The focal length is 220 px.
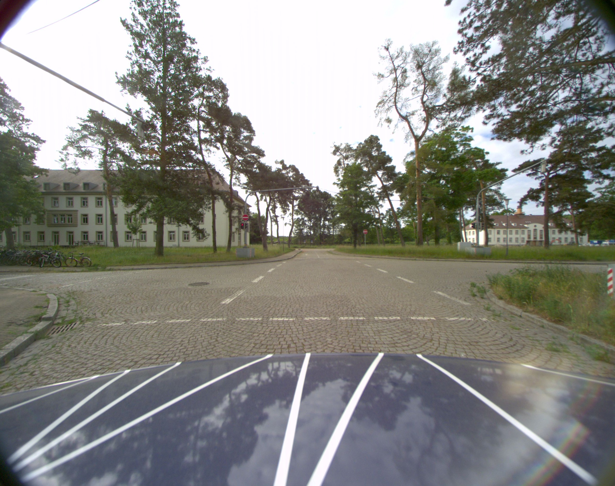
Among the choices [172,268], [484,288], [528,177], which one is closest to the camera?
[484,288]

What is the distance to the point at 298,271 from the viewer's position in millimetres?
12383

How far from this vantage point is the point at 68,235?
44.1m

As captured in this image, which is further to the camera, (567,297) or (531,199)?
(531,199)

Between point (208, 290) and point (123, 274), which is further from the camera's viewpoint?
point (123, 274)

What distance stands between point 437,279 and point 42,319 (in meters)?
13.0

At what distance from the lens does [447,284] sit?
28.7 feet

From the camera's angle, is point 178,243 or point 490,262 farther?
point 178,243

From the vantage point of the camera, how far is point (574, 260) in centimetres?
1782

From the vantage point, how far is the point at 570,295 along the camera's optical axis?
199 inches

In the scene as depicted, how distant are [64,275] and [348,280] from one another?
15404 mm

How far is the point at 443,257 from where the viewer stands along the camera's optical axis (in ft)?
70.0

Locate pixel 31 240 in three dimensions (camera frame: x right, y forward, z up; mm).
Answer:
(-57097, 44448, 1084)

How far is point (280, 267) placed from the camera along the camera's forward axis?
14.9 meters

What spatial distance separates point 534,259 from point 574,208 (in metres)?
13.8

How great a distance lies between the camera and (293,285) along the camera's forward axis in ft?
27.9

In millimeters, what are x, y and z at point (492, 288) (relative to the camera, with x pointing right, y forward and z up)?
(5690, 6679, -1335)

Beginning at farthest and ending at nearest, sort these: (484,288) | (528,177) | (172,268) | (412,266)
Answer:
(528,177) → (412,266) → (172,268) → (484,288)

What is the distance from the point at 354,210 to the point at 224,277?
23849 mm

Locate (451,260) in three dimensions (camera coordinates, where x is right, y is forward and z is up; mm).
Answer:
(13341, 20241, -1453)

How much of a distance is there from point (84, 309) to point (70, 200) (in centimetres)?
5823

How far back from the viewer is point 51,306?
19.4 ft

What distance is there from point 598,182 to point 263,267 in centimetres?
3838
